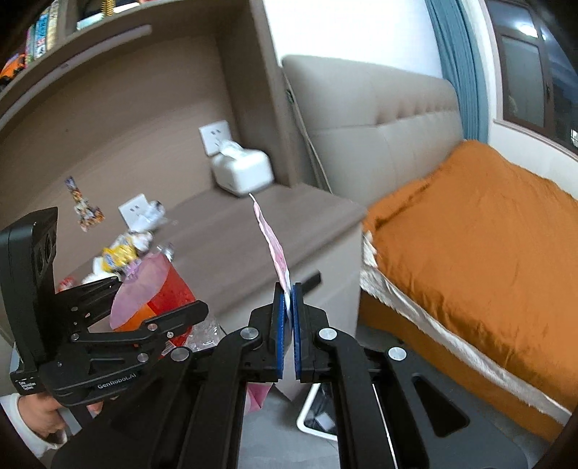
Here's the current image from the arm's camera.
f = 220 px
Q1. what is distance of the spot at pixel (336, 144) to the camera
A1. Depth: 0.632 m.

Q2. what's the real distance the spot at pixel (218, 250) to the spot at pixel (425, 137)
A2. It's about 1.108 m.

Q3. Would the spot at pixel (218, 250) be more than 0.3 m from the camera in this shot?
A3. yep

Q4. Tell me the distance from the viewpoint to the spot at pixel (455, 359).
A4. It's about 0.480 m away.

